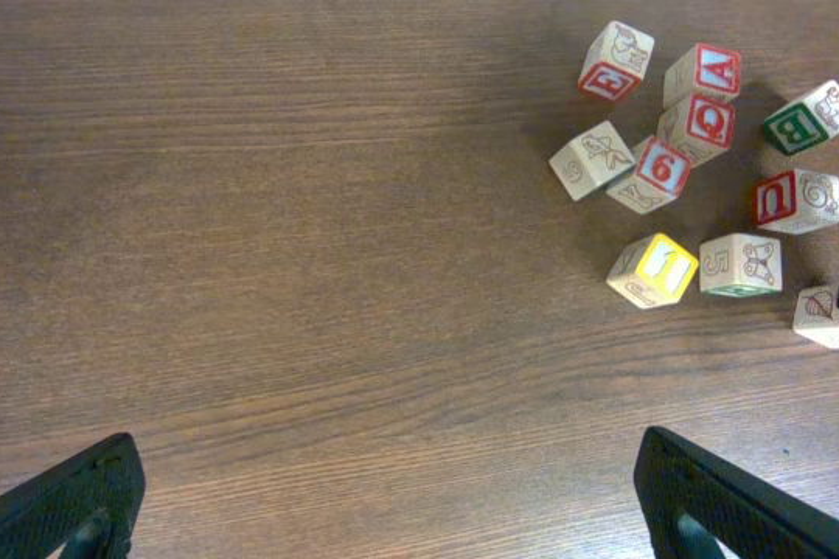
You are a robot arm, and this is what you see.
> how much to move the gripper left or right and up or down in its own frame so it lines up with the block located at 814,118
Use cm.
It's 26.8 cm right and 2.5 cm up in the gripper's frame.
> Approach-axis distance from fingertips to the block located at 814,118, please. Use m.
The block located at 814,118 is 0.259 m ahead.
